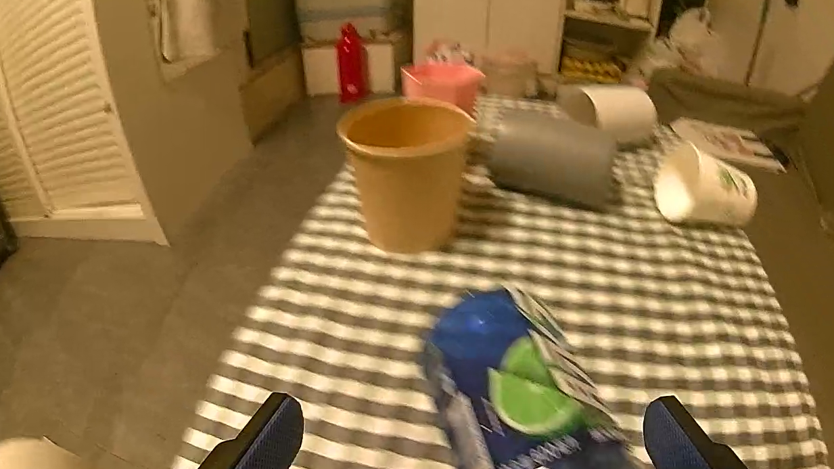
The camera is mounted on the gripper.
Would shifting the upright tan cup at (406, 176) a little to the left in the picture bring it closer to the printed white cup at (704, 186) there?
Answer: no
If a divider is placed between the upright tan cup at (406, 176) and the grey cup at (552, 159), on which side of it in the image does the upright tan cup at (406, 176) end up, right or left?
Answer: left
Numbering them 1 and 2 from the left in this photo, which gets number 1, the grey cup at (552, 159) or the printed white cup at (704, 186)?
Answer: the grey cup
With focus locked on the grey cup at (552, 159), does the blue cup at (521, 413) sit behind the focus or in front of the focus?
Answer: in front of the focus
To get the blue cup at (521, 413) sharp after focusing on the upright tan cup at (406, 176), would the focus have to move closer in?
Answer: yes
